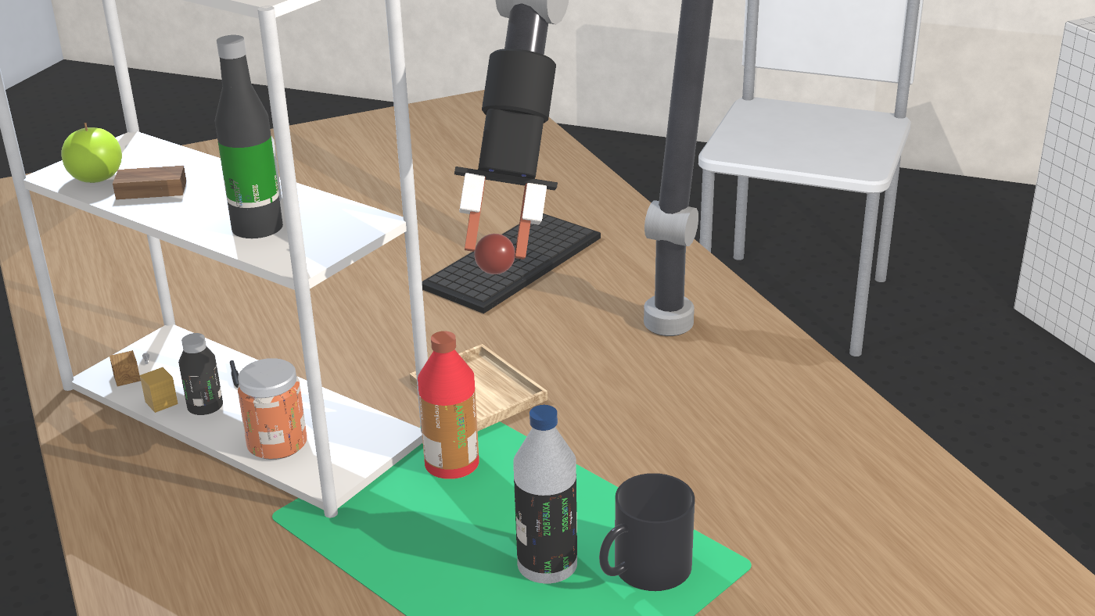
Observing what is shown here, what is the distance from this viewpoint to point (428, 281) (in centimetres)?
211.9

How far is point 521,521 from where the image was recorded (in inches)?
59.55

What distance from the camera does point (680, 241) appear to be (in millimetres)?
1913

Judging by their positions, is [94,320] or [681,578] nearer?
[681,578]

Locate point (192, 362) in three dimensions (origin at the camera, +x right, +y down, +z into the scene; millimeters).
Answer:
(-466, 71, 1782)

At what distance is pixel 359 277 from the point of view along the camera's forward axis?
7.097ft

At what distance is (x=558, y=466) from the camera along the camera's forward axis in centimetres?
146.9

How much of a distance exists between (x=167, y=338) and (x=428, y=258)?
17.47 inches

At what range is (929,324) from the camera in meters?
3.376

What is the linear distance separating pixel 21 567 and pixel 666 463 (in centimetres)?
153.6

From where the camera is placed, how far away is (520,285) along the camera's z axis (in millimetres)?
2112

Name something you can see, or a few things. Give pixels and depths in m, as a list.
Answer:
- keyboard (497,288): 2.090 m
- mug (648,542): 1.492 m

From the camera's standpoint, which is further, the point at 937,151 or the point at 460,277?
the point at 937,151

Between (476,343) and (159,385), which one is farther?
(476,343)

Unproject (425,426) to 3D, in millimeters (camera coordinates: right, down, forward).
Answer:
(-151, 147, 1684)

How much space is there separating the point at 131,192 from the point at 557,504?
66.4cm

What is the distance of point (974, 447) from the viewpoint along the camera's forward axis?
2.935m

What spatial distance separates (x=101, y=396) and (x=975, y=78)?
9.513 ft
